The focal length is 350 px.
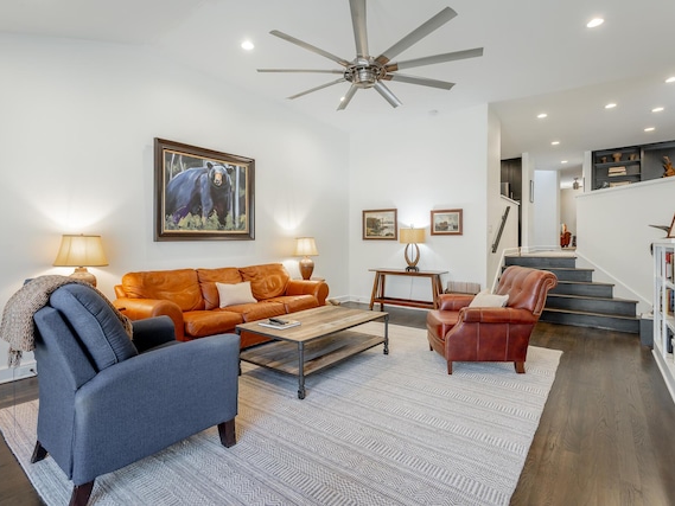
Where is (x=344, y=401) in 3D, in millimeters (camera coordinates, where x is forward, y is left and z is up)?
(2634, -48, -1100)

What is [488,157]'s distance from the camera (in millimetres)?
5591

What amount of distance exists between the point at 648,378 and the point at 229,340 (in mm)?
3500

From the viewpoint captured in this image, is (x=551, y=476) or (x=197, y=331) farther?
(x=197, y=331)

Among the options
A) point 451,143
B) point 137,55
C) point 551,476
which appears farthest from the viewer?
point 451,143

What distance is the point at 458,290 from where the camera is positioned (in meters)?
5.75

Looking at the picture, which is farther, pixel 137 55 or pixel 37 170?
pixel 137 55

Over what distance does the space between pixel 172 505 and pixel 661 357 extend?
414 centimetres

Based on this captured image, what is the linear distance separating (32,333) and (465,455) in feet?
7.41

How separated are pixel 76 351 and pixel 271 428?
1231 mm

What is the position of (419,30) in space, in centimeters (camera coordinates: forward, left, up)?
(255, -58, 159)

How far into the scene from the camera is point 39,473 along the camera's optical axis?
1741 mm

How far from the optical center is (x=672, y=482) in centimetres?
180

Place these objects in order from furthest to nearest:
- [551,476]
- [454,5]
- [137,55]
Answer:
[137,55] > [454,5] > [551,476]

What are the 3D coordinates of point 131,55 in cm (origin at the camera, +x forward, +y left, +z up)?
(371, 223, 213)

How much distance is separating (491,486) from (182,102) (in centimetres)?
466

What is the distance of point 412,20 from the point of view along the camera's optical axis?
11.0ft

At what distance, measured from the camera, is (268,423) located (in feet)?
7.51

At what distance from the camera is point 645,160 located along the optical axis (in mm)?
7964

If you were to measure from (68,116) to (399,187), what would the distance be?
16.0 ft

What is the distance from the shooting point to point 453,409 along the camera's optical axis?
2.54 metres

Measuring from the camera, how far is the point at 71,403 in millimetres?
1489

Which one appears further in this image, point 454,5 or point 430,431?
point 454,5
